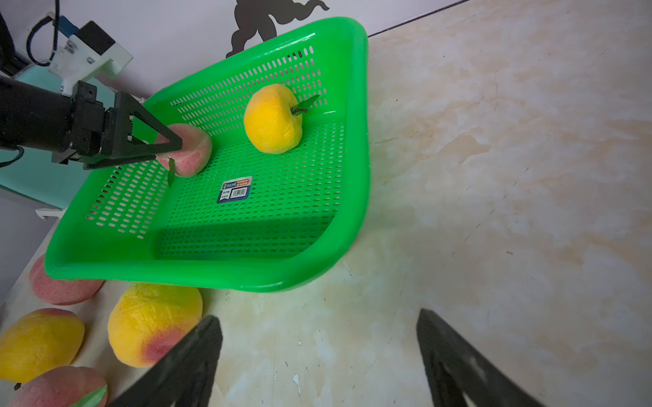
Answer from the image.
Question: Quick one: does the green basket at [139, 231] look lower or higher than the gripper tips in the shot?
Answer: Higher.

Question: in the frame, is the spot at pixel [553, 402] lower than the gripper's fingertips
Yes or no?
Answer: Yes.

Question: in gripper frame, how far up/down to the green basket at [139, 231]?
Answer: 9.9 cm down.

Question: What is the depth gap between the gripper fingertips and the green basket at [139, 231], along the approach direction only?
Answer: About 20.9 cm.

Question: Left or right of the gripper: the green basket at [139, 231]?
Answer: Left.

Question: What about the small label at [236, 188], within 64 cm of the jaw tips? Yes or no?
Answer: Yes.

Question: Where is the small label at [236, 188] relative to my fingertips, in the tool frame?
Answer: 11.9 cm left, 4.6 cm down and 23.1 cm forward.

